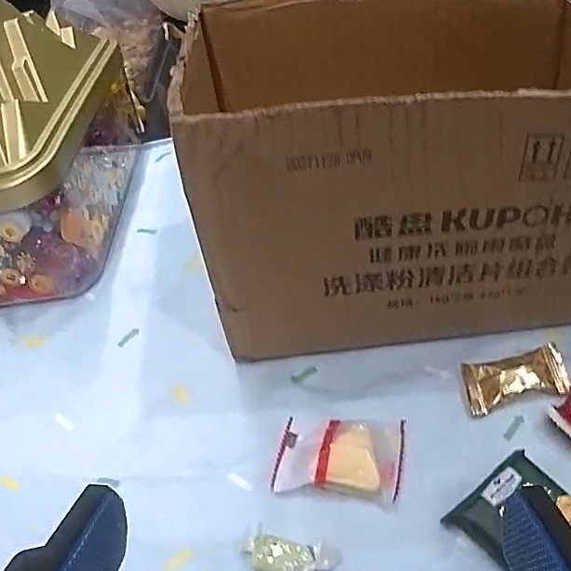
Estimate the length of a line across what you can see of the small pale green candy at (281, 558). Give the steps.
Physical size ≈ 3.9 cm
Edges: (244, 551), (331, 569)
Size in pixels = sqrt((331 - 244)^2 + (569 - 551)^2) = 89 px
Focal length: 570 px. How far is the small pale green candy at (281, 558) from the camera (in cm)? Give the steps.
Distance = focal length * physical size / size in pixels = 570 * 3.9 / 89 = 25.0 cm
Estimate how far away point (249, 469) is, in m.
0.277
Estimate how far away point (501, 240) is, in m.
0.254
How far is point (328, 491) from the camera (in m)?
0.266
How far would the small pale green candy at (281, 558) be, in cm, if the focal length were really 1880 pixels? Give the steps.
Distance = focal length * physical size / size in pixels = 1880 * 3.9 / 89 = 82.4 cm
